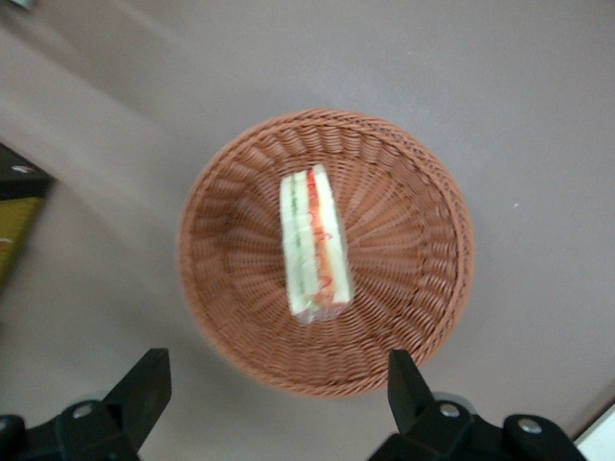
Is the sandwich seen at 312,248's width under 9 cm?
yes

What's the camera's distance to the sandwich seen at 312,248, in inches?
~12.5 in

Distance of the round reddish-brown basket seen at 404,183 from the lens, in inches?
~15.3 in

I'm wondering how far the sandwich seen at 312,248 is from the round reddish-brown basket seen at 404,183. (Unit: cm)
~13.7 cm

